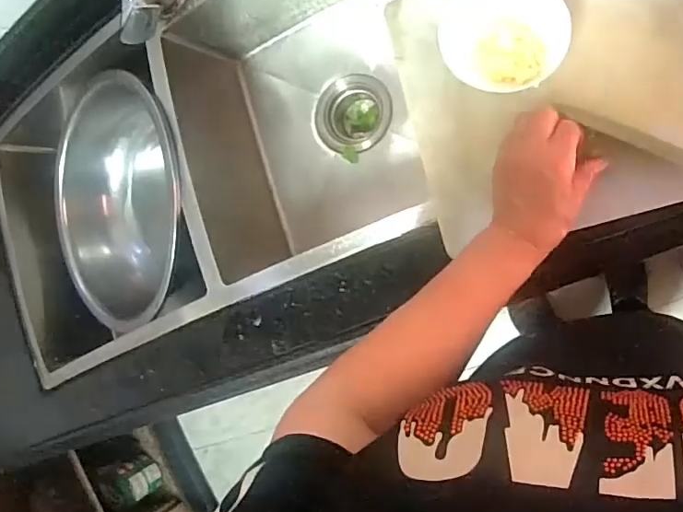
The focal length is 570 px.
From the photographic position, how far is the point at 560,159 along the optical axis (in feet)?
1.395

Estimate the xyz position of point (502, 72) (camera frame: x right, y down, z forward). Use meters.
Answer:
(0.133, -0.163, 0.466)

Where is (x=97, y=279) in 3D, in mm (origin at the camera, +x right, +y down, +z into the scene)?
(-403, 32, 868)

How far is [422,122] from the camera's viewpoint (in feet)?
1.743

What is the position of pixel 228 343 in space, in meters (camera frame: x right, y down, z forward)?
(-0.136, 0.098, 0.655)

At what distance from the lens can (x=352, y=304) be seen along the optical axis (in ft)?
1.924

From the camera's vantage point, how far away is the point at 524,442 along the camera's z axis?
9.21 inches

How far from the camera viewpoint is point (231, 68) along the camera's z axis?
2.731 ft

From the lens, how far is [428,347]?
1.275ft

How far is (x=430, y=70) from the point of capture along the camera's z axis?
0.524m

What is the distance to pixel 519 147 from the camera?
44.0 cm

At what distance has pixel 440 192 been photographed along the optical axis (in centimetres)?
52.7
